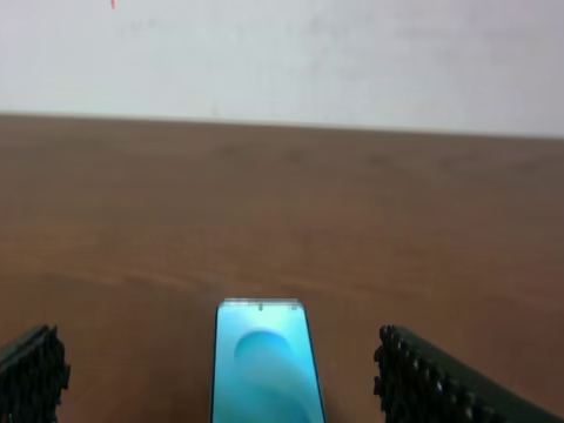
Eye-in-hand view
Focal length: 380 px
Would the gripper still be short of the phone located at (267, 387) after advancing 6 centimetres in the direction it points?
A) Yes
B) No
A)

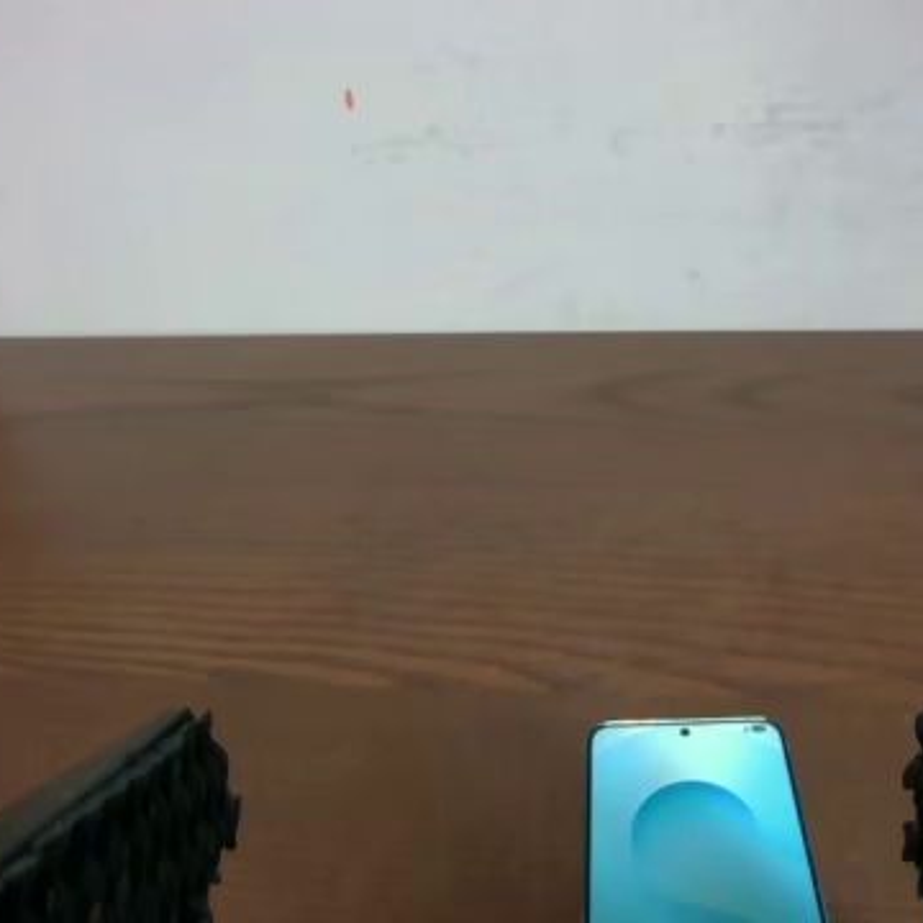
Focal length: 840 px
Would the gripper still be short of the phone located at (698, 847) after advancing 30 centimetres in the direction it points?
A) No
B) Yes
A)

